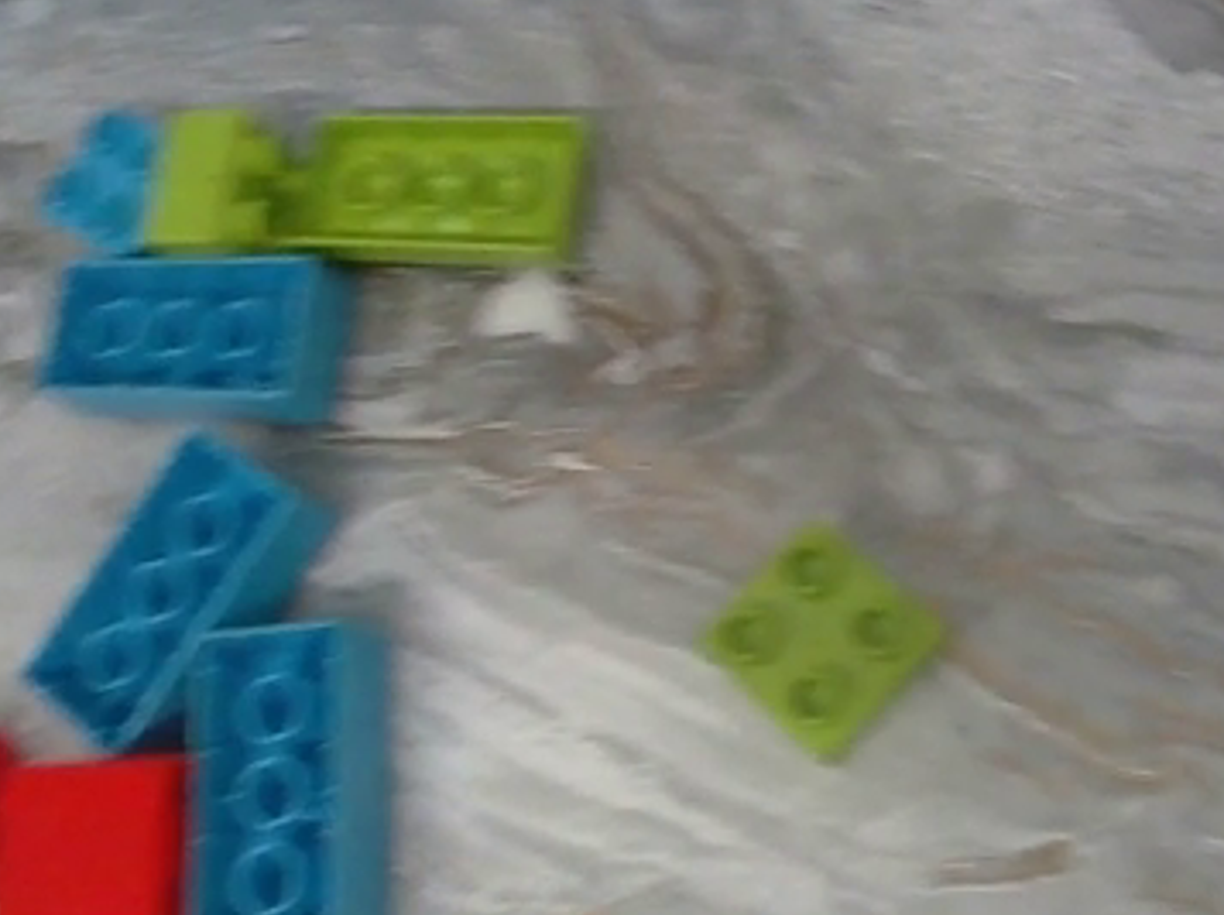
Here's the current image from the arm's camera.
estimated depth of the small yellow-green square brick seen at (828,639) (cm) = 23.4
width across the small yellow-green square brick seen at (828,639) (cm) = 3.2
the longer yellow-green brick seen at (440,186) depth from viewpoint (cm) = 29.6
